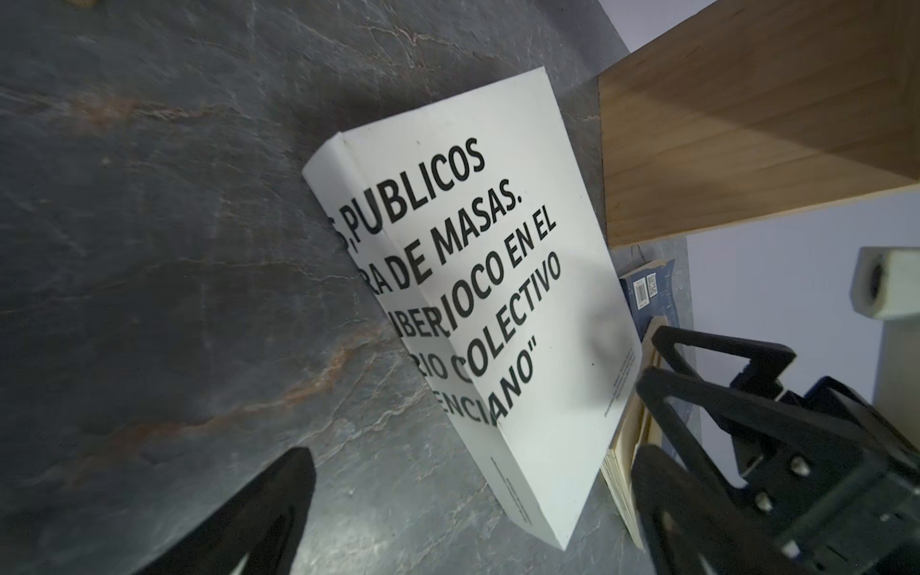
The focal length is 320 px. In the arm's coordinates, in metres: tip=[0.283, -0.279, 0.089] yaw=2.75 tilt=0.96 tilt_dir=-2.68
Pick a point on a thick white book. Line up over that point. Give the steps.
Thick white book: at (448, 188)
Spot straight below the gripper: (349, 428)
Gap right in the image ~ 0.019 m
Gap up in the image ~ 0.100 m
Image right, in the arm's axes = (cos(yaw), sin(yaw)) = (cos(2.75), sin(2.75)) = (-0.924, 0.382)
Image up, in the arm's axes = (-sin(yaw), cos(yaw)) = (-0.382, -0.924)
Move = gap right * image right + gap up * image up = 0.019 * (-0.924, 0.382) + 0.100 * (-0.382, -0.924) = (-0.056, -0.085) m
New position = tip + move = (0.283, -0.279) + (-0.056, -0.085) = (0.227, -0.364) m
Length of the move = sqrt((-0.056)**2 + (-0.085)**2) = 0.102 m
Lined up already (within 0.02 m)? 0.102 >= 0.02, so no
